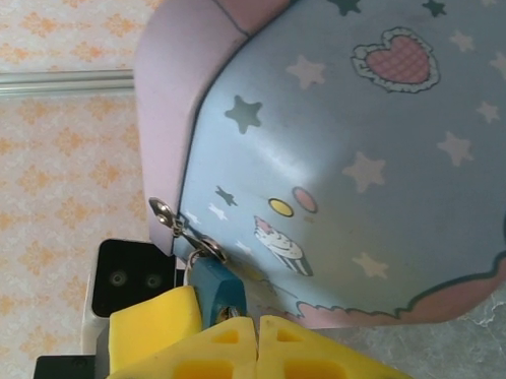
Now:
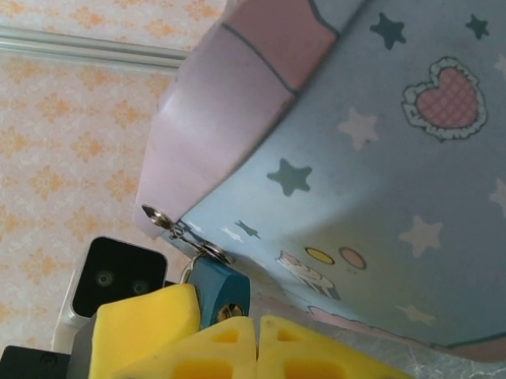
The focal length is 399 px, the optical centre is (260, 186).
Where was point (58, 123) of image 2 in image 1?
[74, 155]
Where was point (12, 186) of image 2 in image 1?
[41, 221]
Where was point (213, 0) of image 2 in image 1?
hidden
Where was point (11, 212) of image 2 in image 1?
[44, 246]
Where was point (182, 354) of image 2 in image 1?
on the gripper
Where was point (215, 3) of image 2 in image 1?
hidden
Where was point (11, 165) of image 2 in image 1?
[37, 201]
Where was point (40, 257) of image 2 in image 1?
[77, 284]
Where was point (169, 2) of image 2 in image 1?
hidden
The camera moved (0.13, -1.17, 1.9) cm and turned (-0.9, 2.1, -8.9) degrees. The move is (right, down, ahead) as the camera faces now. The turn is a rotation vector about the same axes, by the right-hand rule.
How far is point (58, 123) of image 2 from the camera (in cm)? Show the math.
Match in image 1: (74, 155)
Lens distortion: small
Corrected for the turn = (74, 155) rotated by (0.9, -2.1, 8.9) degrees = (63, 118)
Parallax in x = 63 − 58 = 5 px, too small to triangulate
Estimated depth ≈ 71.8 cm
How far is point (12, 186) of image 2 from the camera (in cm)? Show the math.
Match in image 1: (41, 221)
Lens distortion: small
Corrected for the turn = (41, 221) rotated by (0.9, -2.1, 8.9) degrees = (19, 179)
Parallax in x = 19 − 12 = 7 px, too small to triangulate
Estimated depth ≈ 67.0 cm
